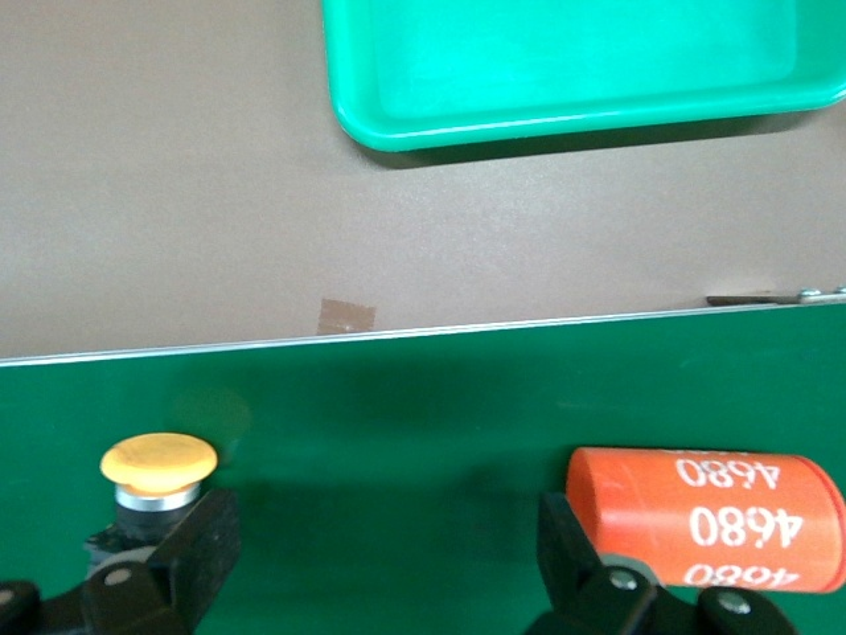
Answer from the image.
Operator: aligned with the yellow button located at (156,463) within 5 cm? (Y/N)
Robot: N
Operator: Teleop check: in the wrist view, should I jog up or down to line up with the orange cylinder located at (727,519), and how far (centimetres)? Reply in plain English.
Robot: Viewed through the wrist-mounted camera, the orange cylinder located at (727,519) is displaced vertically from the gripper's boresight by 0.8 cm down.
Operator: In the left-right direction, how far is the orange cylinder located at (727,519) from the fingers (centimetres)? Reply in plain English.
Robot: The left/right displacement of the orange cylinder located at (727,519) relative to the tool tip is 11.2 cm to the right.
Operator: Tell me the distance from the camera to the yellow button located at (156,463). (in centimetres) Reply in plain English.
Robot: The yellow button located at (156,463) is at a depth of 19.2 cm.
